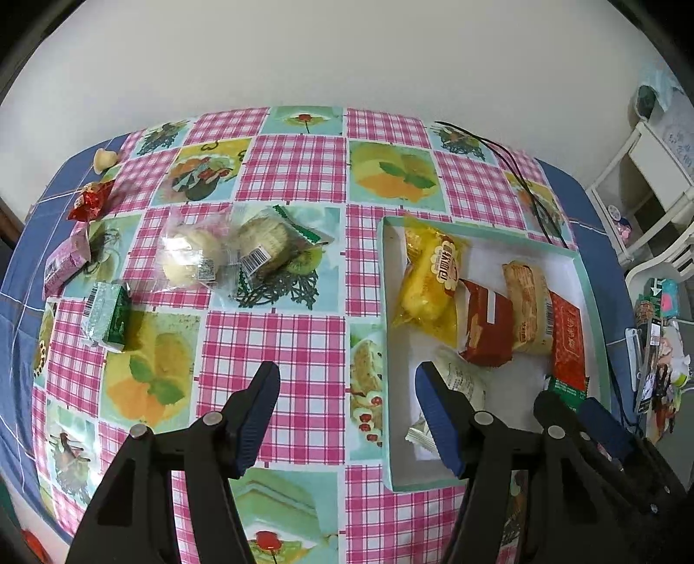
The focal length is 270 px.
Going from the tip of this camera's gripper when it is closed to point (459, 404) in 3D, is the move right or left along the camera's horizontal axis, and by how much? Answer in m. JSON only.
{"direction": "right", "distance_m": 0.040}

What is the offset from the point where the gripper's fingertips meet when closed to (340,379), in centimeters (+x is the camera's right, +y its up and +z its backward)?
(-0.4, -3.0, -7.7)

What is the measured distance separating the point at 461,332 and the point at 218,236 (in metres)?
0.222

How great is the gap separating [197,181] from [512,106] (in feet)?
1.716

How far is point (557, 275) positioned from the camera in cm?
27.0

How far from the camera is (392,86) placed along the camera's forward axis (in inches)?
12.52

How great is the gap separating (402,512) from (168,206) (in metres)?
0.396

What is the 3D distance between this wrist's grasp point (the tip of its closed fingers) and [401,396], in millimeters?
96

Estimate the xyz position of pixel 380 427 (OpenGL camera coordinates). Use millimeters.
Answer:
(27, -103, -195)

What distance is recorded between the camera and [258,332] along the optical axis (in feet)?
0.703

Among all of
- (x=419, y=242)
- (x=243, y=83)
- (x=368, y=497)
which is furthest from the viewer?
(x=243, y=83)

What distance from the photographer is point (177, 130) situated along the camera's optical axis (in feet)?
1.015

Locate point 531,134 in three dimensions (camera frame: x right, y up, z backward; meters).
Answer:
(0.367, 0.322, -0.354)

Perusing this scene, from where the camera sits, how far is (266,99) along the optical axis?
1.080 feet

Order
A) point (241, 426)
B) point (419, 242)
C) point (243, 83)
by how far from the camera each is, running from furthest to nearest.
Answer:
1. point (243, 83)
2. point (419, 242)
3. point (241, 426)

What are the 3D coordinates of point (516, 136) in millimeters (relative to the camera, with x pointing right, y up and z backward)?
(331, 312, -368)

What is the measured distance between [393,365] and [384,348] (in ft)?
0.075

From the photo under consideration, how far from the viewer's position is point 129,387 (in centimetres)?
17.8

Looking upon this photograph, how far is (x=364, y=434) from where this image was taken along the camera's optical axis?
19.2 centimetres

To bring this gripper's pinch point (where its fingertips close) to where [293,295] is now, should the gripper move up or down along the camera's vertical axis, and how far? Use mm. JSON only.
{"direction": "up", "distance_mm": 37}

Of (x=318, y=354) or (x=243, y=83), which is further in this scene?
(x=243, y=83)

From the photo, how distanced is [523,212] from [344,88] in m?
0.328

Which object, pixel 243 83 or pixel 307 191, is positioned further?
pixel 243 83

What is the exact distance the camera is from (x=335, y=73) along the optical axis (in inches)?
11.79

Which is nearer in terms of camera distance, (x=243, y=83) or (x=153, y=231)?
(x=153, y=231)

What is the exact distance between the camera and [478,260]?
26.0 centimetres

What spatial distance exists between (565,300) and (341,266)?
272mm
